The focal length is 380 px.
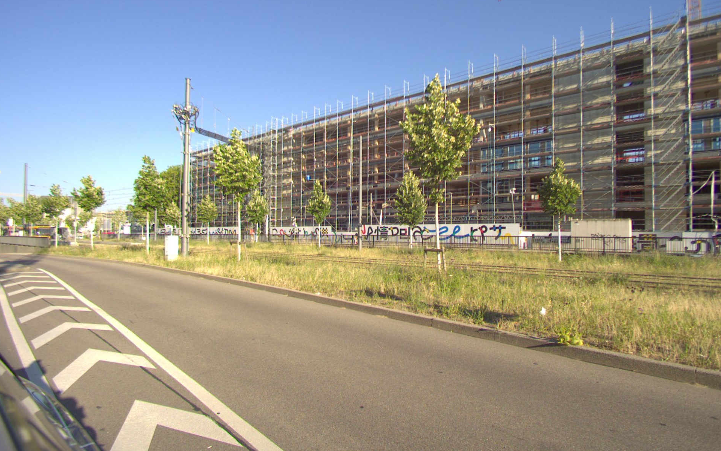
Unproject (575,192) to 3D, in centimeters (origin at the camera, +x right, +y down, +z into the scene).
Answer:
(1248, -184, 2209)

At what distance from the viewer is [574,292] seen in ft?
31.9

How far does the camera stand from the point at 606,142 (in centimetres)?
3844

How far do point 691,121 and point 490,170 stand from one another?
1841 cm

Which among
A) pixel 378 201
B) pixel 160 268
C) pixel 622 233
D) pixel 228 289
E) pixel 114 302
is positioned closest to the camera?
pixel 114 302

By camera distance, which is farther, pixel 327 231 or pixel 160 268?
pixel 327 231

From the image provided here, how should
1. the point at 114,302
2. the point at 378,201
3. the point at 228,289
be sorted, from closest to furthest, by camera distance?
the point at 114,302
the point at 228,289
the point at 378,201

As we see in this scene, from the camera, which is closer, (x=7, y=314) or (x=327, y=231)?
(x=7, y=314)

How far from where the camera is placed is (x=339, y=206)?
66.4 metres

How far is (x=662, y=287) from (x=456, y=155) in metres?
8.22

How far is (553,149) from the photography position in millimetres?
41362

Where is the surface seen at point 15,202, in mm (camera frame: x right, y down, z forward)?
(-44763, -2846, 48420)

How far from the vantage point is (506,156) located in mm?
44437

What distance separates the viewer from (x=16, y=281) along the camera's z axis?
1230 cm

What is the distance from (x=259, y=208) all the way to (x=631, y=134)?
1557 inches

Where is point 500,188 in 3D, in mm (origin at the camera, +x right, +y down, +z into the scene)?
(16237, -4171, 44062)

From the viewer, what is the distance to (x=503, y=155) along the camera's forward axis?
1758 inches

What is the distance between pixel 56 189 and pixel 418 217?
34192 mm

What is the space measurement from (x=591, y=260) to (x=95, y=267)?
26.6m

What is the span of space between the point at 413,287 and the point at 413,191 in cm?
2025

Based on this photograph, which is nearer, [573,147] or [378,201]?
[573,147]

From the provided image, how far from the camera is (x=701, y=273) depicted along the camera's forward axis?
1558cm

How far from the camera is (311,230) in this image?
60124mm
